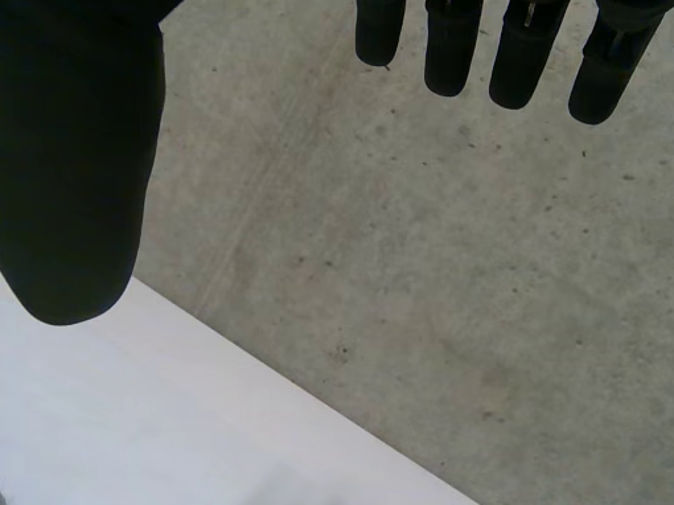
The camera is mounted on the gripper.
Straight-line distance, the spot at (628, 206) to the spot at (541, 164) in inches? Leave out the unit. 4.5
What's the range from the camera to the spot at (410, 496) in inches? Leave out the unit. 23.6
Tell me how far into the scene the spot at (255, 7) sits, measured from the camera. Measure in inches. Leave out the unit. 27.7
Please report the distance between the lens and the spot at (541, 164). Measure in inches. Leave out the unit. 24.7
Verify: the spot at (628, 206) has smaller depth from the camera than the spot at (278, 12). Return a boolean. true
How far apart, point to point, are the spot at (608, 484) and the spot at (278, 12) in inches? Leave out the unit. 29.2
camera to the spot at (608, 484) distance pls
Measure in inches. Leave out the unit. 24.8
